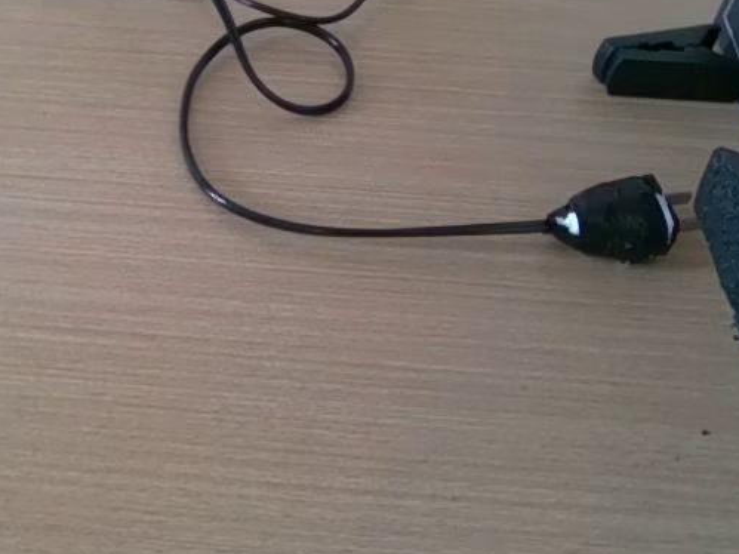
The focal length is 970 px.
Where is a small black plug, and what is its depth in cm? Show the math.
Position in the image: (616, 221)
Endpoints: (557, 239), (673, 210)
Span in the image = √((673 - 557)² + (239 - 210)²) = 120 px
True span ≈ 4.4 cm
Depth = focal length · true span / span in the image = 970 · 4.4 / 120 = 35.6 cm
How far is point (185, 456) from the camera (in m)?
0.306
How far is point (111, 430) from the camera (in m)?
0.312
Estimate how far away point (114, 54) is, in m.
0.439
